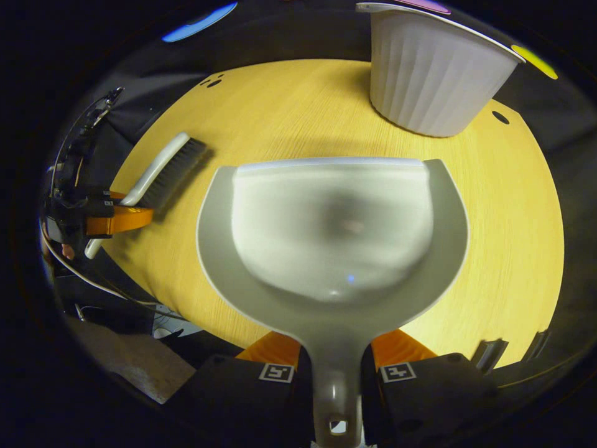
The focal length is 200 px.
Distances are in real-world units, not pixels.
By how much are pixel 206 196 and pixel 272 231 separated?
0.07 meters

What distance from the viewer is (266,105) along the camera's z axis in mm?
325

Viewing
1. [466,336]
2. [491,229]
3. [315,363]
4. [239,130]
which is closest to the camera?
[315,363]

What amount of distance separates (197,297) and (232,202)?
0.539 feet

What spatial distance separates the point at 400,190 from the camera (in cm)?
15.4

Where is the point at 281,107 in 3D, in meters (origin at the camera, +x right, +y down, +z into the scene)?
(-0.043, -0.244, 0.314)

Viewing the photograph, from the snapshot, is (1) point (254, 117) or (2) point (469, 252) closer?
(2) point (469, 252)

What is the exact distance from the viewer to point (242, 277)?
148mm

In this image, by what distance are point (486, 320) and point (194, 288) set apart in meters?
0.41

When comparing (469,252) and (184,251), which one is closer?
(469,252)

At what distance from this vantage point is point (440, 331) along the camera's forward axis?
0.524ft

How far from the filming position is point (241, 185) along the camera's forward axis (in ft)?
0.61

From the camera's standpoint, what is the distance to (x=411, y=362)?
0.06 m

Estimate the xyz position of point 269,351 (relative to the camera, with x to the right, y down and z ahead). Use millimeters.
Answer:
(-21, 81, 91)

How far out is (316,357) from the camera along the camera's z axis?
0.09 m

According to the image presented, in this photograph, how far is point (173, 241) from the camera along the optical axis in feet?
0.88

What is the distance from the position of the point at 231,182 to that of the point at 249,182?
0.02m

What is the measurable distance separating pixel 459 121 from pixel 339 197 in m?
0.23

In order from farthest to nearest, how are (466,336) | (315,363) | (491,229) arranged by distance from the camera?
(491,229) > (466,336) > (315,363)

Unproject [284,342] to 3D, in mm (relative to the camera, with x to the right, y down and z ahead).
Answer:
(-12, 81, 101)

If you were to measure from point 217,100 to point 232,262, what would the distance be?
47.6 centimetres

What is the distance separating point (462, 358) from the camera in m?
0.05

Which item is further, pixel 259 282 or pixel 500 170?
pixel 500 170
